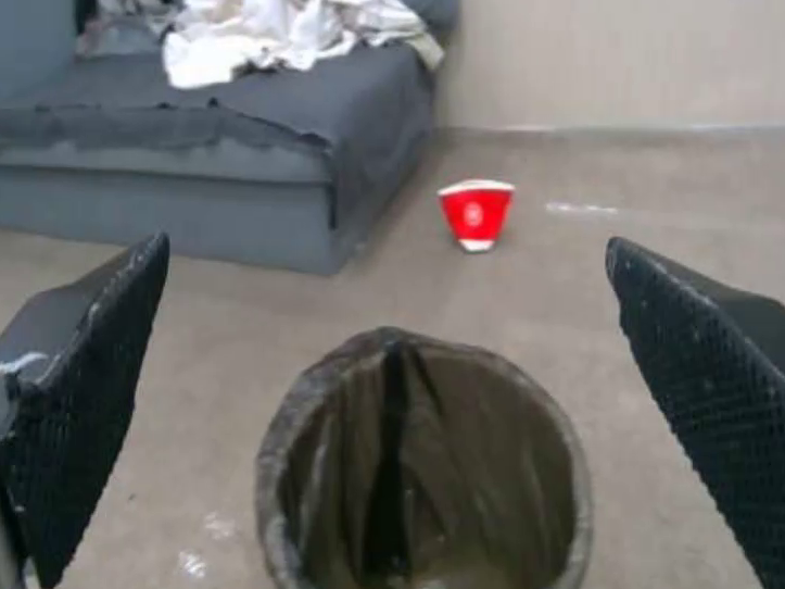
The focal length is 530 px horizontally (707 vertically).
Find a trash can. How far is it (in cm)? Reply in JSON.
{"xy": [427, 476], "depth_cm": 54.9}
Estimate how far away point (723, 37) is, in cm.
133.0
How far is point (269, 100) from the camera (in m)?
1.125
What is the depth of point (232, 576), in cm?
67.4
